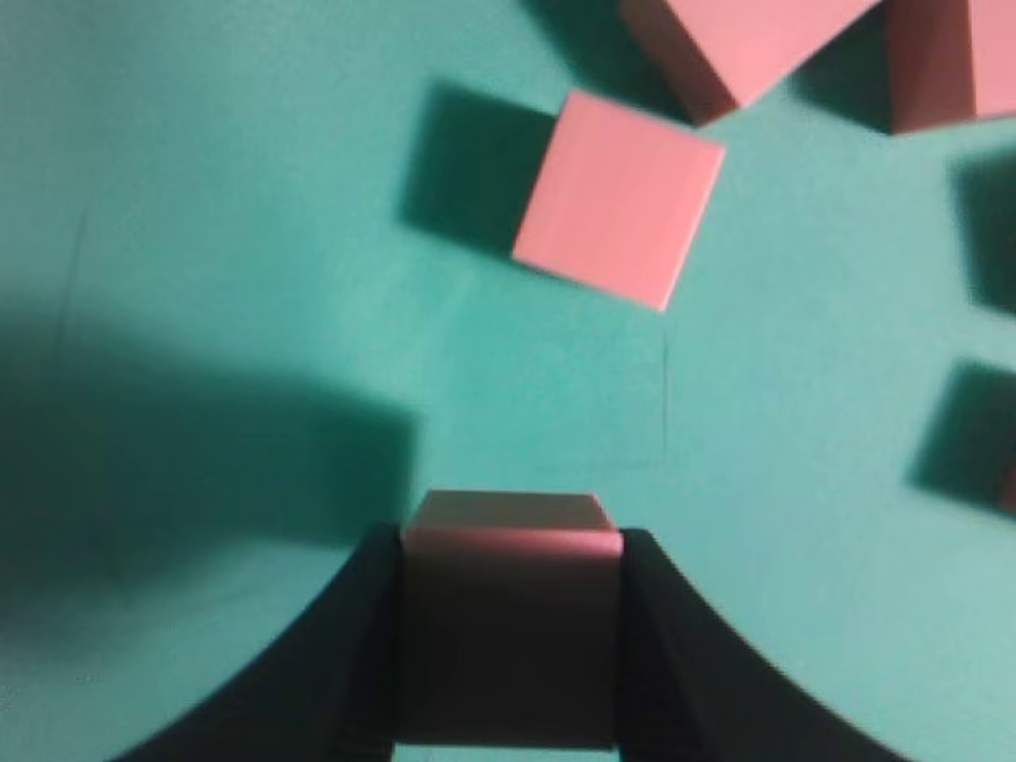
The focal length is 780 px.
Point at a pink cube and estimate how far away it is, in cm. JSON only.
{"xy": [626, 181], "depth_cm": 13.6}
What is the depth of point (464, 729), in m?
0.100
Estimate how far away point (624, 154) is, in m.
0.135
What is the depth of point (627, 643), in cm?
10.4
